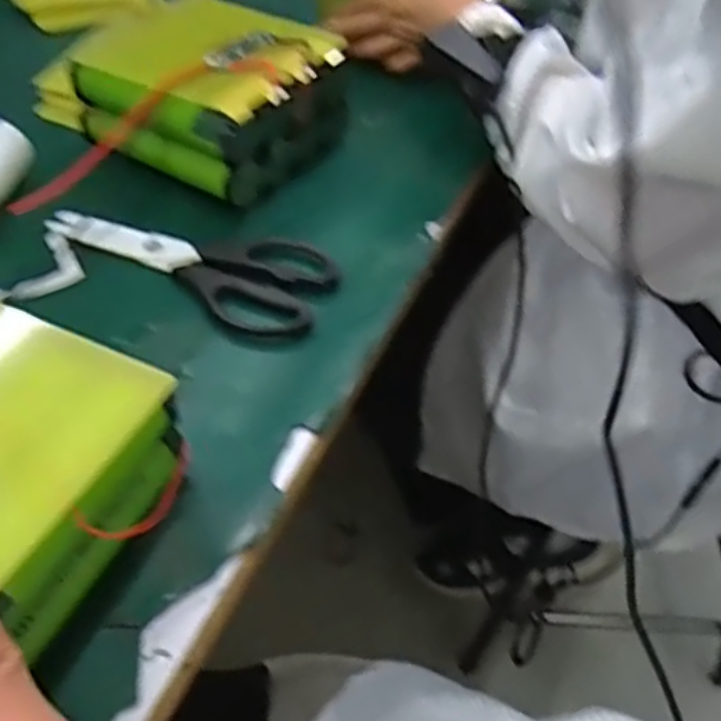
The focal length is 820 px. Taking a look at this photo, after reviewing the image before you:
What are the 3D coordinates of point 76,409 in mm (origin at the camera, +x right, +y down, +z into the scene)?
(-124, 22, 368)

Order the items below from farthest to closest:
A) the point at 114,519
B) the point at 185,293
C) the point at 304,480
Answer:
the point at 185,293 > the point at 304,480 > the point at 114,519

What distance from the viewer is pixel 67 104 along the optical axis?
2.075ft

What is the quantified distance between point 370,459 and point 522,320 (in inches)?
13.15

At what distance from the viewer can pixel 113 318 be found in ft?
1.640

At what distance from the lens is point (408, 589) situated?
43.00 inches

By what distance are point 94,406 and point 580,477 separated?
53.9 centimetres

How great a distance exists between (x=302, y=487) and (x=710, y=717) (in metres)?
0.941

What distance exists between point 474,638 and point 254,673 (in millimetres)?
593

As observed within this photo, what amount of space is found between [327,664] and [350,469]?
419 millimetres

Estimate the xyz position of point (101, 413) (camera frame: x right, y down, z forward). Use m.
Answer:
(-0.114, 0.023, 0.369)

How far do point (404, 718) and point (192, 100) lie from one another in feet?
1.350

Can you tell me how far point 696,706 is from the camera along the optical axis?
1.109 m

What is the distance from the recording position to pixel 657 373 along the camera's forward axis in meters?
0.690

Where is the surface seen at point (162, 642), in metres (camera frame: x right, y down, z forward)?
(-0.086, 0.123, 0.367)

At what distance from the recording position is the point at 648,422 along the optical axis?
713mm

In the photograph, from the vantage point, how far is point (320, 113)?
23.45 inches

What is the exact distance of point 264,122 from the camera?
0.548 m

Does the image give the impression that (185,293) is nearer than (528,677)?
Yes

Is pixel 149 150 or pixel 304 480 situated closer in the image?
pixel 304 480

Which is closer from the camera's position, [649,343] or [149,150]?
[149,150]

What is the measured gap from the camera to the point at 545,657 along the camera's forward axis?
1.153 meters

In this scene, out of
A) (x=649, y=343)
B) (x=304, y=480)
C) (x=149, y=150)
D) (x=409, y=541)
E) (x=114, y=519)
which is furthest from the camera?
(x=409, y=541)
